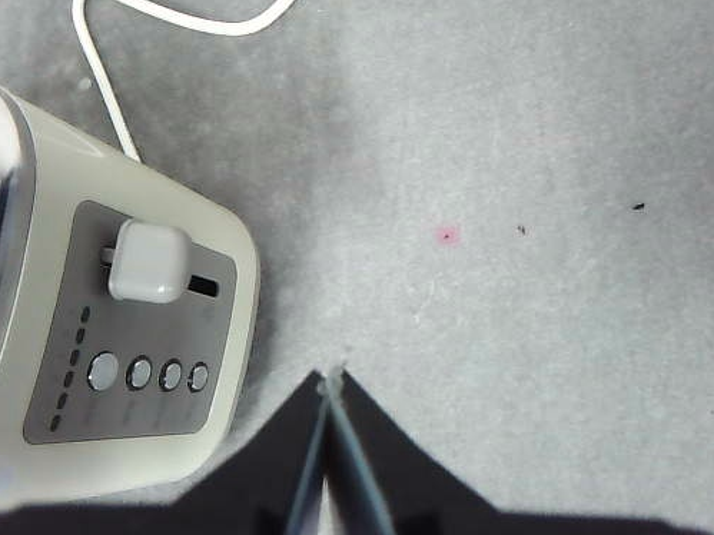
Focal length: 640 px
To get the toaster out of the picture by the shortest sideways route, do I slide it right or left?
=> Left.
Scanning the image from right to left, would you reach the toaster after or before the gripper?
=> After.
